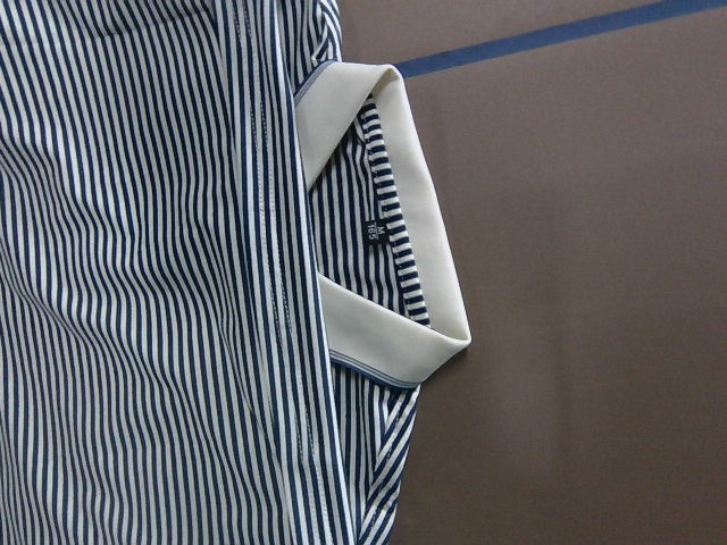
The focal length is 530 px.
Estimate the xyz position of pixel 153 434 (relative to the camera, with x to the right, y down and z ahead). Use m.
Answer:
(-0.127, 0.098, 0.315)

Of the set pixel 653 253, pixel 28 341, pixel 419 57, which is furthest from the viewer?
pixel 28 341

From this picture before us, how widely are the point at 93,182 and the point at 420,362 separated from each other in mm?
225

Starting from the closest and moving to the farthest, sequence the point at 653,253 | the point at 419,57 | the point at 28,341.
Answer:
the point at 653,253 → the point at 419,57 → the point at 28,341

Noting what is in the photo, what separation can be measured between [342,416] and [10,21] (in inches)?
12.64

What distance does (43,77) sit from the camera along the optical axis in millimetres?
326

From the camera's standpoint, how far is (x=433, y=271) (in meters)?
0.288

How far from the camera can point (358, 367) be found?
11.48 inches

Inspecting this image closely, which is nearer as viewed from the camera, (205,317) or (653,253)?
(653,253)

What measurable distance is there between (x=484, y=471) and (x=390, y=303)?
0.106m

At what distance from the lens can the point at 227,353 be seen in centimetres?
30.7

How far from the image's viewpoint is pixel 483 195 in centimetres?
29.4

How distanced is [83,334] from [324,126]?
19.3 centimetres

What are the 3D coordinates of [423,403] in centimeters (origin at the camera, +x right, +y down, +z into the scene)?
(3.3, 7.5, 29.5)

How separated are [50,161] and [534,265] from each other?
0.294 m

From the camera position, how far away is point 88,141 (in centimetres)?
32.4

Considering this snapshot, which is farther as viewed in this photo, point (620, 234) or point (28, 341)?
point (28, 341)

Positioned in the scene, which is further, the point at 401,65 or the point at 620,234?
the point at 401,65

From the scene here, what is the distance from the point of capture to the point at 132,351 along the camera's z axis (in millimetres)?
313

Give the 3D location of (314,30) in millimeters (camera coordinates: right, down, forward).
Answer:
(-29, -136, 296)

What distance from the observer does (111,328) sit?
0.315 meters

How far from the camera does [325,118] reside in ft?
0.959

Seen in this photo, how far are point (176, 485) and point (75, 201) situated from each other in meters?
0.182
